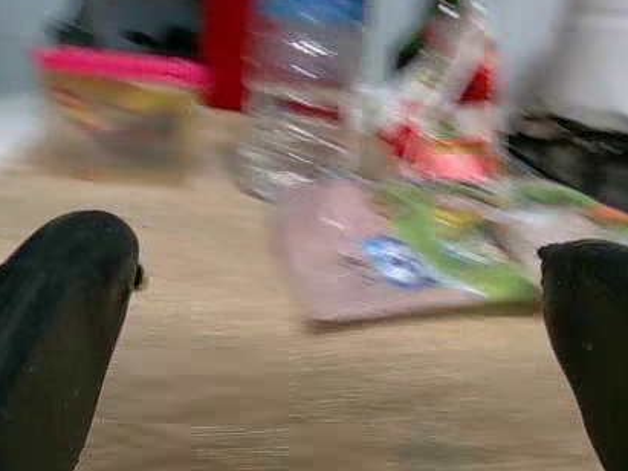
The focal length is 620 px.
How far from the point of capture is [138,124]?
1.074ft

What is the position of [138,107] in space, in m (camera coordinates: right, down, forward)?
(-0.094, -0.069, 0.323)

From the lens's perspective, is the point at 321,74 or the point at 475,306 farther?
the point at 321,74

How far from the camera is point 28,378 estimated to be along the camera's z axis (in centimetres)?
6.2

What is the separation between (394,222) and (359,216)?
0.048ft

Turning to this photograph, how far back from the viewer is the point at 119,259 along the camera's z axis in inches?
3.55

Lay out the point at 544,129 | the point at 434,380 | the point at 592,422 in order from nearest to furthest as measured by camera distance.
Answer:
1. the point at 592,422
2. the point at 434,380
3. the point at 544,129

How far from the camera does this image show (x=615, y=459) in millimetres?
85

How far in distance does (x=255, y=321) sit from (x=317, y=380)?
2.6 centimetres

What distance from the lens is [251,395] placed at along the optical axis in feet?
0.649

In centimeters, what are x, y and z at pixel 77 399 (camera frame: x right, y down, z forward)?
(-3.0, 2.1, 7.8)

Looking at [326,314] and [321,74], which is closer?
[326,314]

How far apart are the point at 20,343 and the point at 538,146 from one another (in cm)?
56.9

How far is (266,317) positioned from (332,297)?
0.074 feet

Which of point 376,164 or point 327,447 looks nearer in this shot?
point 327,447

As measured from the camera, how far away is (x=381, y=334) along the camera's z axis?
198mm

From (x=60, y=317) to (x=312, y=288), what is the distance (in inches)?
5.62

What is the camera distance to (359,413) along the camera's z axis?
0.650ft

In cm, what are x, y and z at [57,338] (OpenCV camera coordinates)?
(-2.9, 1.1, 6.8)

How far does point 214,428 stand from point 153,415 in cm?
2.0

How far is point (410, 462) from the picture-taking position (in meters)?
0.204

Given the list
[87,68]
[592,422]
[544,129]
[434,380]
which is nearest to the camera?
[592,422]

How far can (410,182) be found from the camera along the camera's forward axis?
0.284 meters
